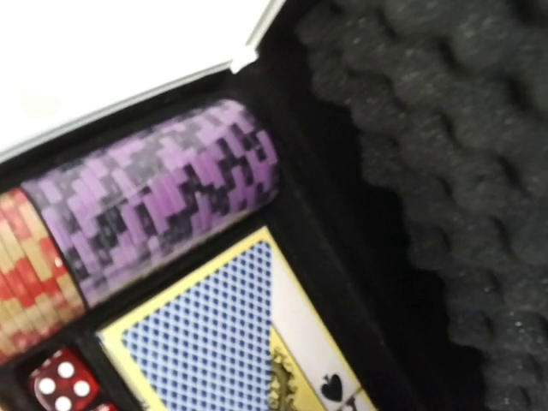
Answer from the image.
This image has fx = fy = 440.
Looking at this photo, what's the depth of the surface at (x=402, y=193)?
Around 13.9 cm.

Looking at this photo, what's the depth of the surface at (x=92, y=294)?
Around 10.7 cm.

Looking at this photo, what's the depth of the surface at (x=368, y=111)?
Around 13.3 cm.

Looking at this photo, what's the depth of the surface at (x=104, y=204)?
Around 10.6 cm.

